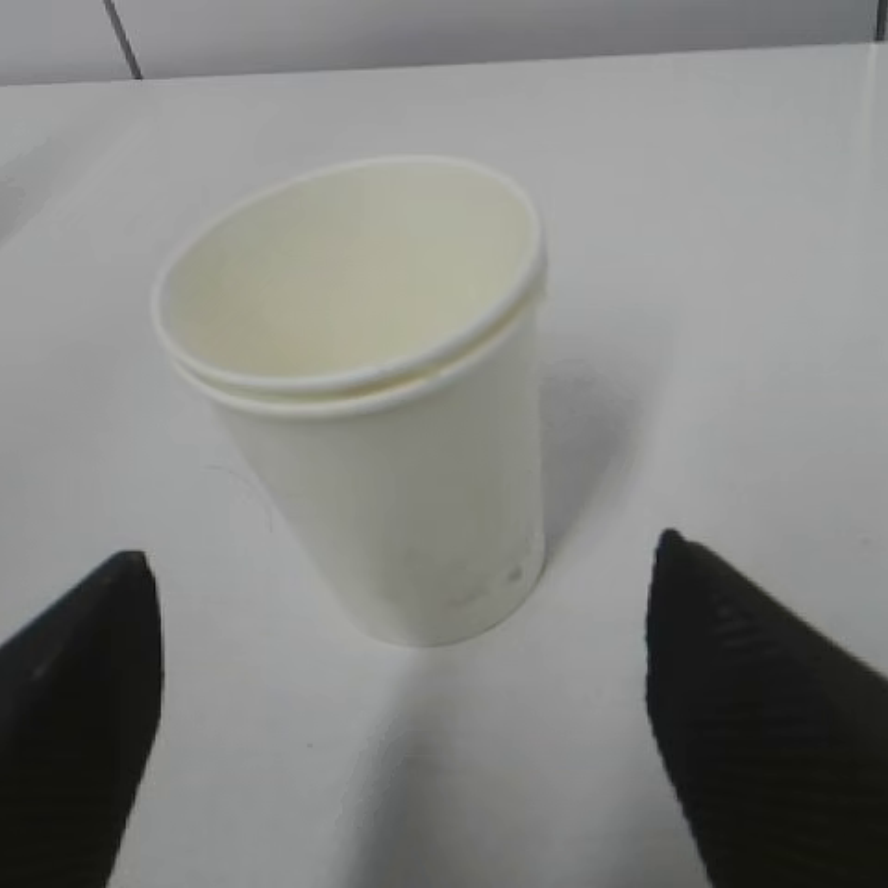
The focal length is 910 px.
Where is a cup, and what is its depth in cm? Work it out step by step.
Position in the image: (346, 313)
Endpoints: (281, 185), (543, 553)
Size in pixels = sqrt((543 - 281)**2 + (553 - 185)**2) = 452 px
True size ~ 9.9 cm
Depth = focal length * true size / size in pixels = 910 * 9.9 / 452 = 19.9 cm
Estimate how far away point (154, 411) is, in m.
0.295
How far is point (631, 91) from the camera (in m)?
0.391
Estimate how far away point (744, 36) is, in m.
0.422
